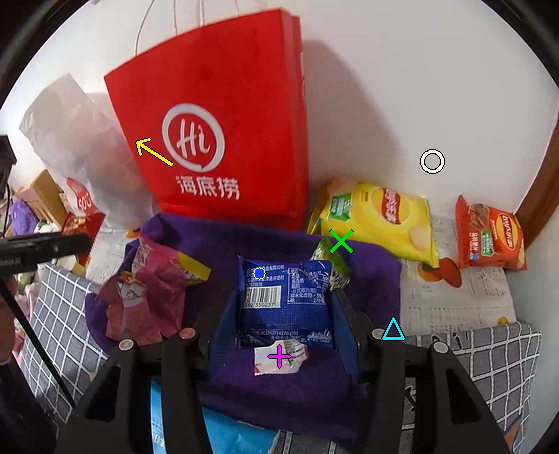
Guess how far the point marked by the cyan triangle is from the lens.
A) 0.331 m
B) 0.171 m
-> B
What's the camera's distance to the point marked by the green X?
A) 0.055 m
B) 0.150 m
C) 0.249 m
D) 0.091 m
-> C
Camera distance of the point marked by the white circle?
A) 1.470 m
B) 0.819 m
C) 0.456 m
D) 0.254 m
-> D
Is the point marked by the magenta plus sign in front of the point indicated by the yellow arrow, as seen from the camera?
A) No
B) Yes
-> B
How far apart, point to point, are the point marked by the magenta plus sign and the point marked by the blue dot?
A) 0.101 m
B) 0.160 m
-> A
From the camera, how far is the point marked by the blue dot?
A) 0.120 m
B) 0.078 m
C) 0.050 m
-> A
